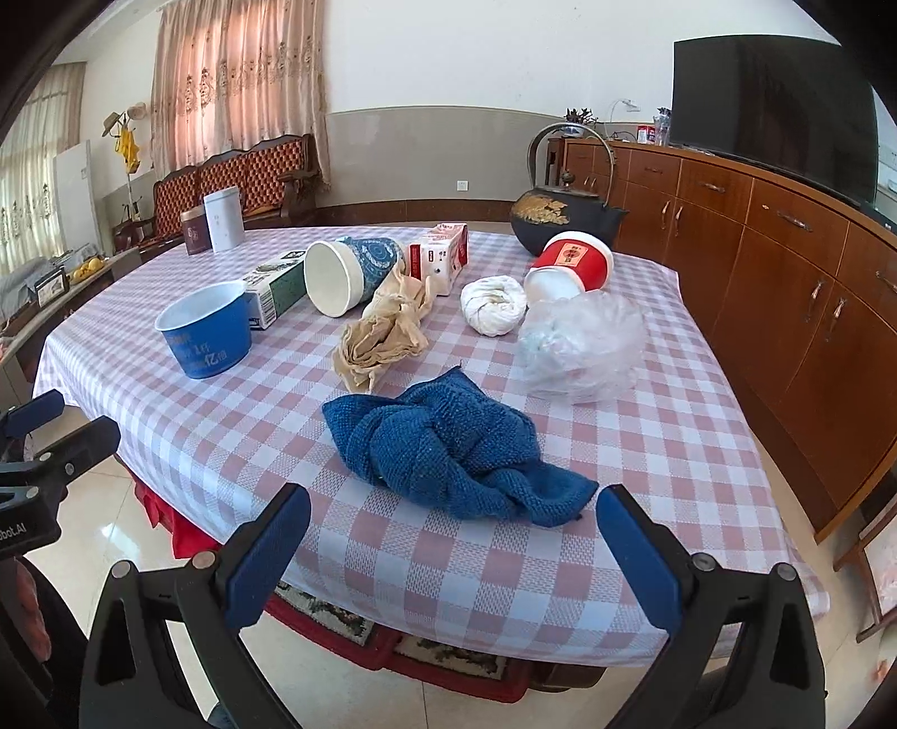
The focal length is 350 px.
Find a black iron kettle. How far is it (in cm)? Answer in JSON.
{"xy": [561, 222], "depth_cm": 35.8}
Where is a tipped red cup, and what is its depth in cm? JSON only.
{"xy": [572, 264], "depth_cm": 25.5}
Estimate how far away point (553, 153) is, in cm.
209.5
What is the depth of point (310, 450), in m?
0.17
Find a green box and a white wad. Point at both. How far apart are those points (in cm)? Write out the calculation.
Green box: pixel (275, 289), depth ≈ 27.9 cm
White wad: pixel (494, 306), depth ≈ 25.4 cm
Difference across the image ≈ 19.7 cm
Depth difference = 27.9 - 25.4 = 2.5 cm
Straight-line distance = √(difference across the image² + depth difference²) = √(19.7² + 2.5²) = 19.9 cm
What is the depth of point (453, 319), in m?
0.28
